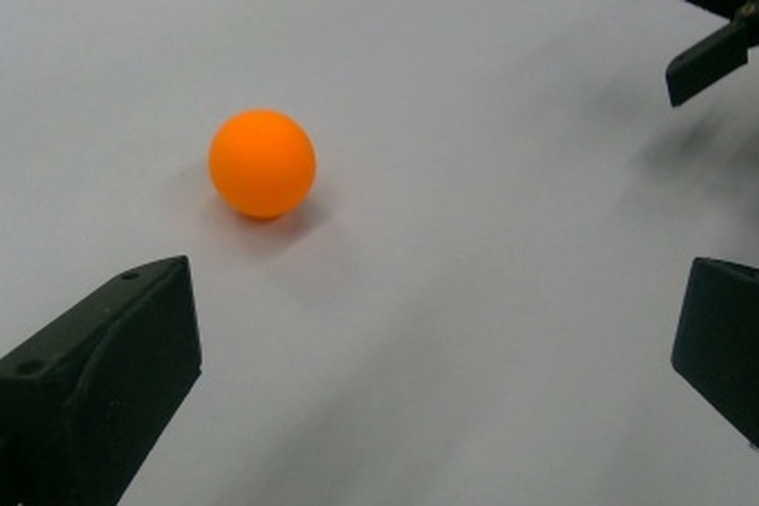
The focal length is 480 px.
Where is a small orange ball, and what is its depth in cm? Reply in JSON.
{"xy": [260, 163], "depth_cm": 17.2}
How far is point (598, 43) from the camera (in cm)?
33.5
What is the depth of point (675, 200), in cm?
24.5
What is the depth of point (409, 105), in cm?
25.8
